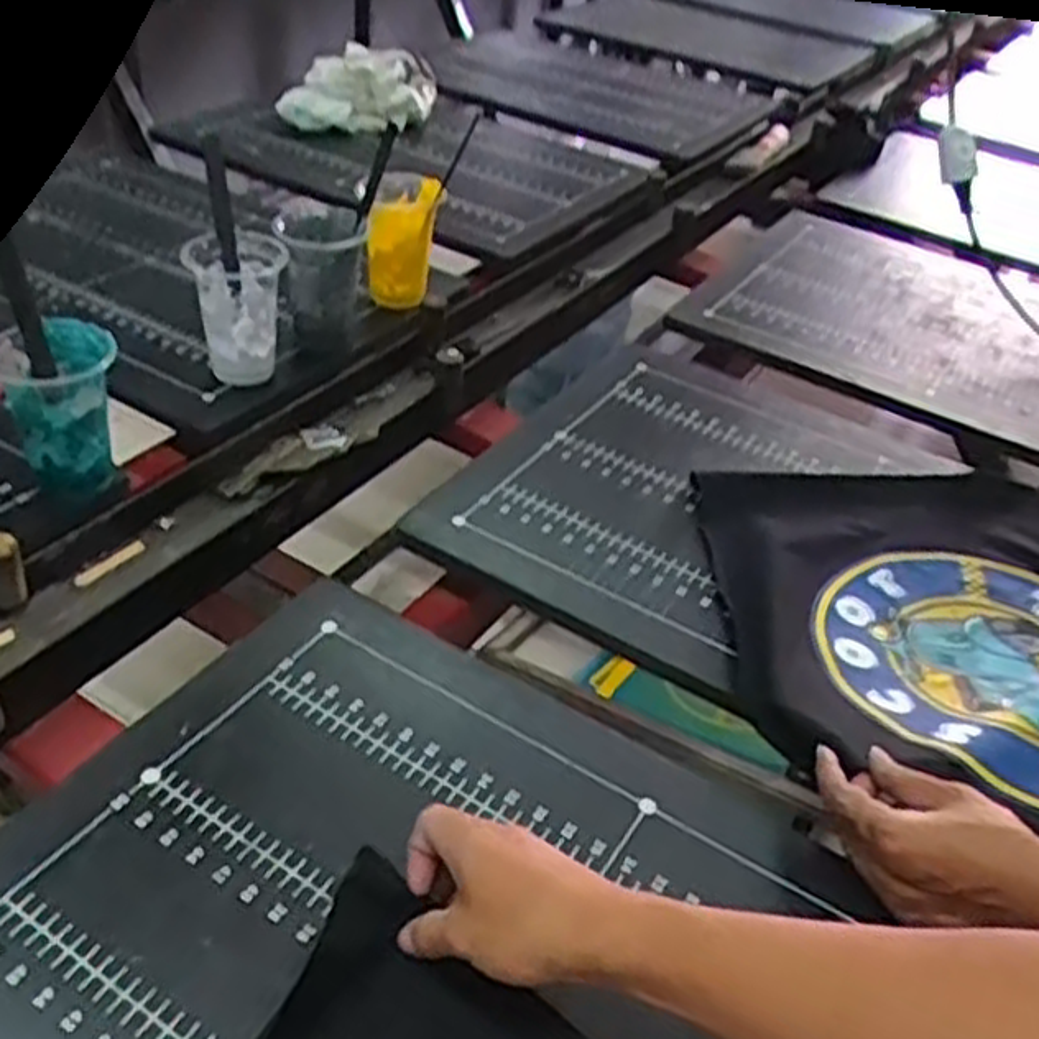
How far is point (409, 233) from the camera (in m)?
1.10
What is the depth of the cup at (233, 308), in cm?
98.2
